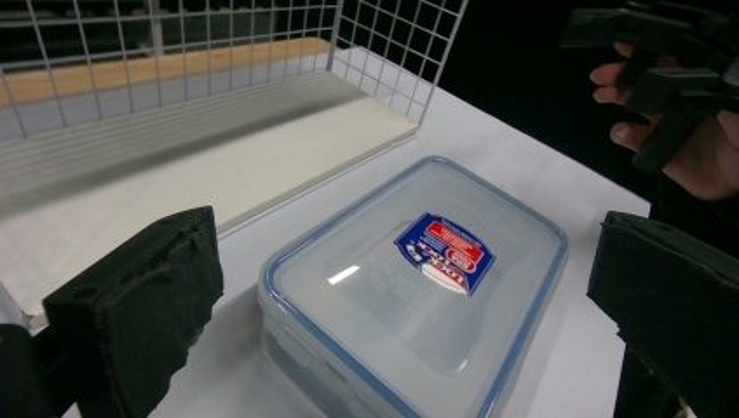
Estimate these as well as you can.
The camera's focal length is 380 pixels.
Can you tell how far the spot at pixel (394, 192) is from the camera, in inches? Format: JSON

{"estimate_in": 10.0}

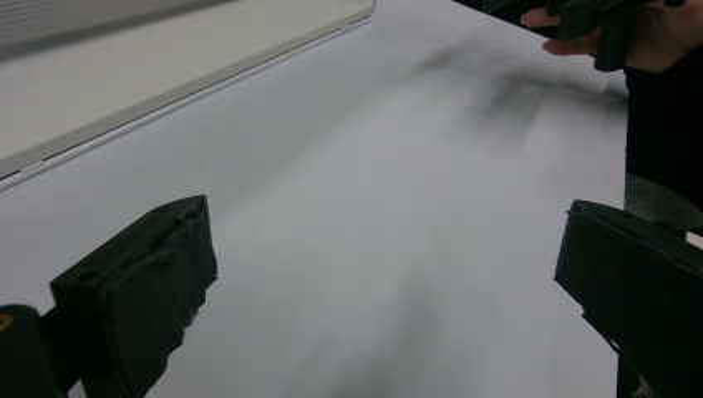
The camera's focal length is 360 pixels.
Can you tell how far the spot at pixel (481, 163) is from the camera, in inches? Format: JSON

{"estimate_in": 9.9}

